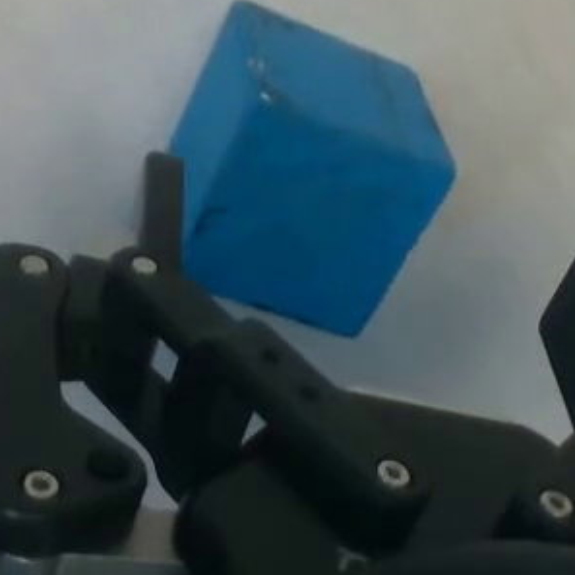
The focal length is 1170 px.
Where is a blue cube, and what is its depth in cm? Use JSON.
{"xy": [310, 142], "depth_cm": 24.0}
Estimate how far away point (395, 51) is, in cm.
28.4
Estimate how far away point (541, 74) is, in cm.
29.1
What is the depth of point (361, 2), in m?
0.28
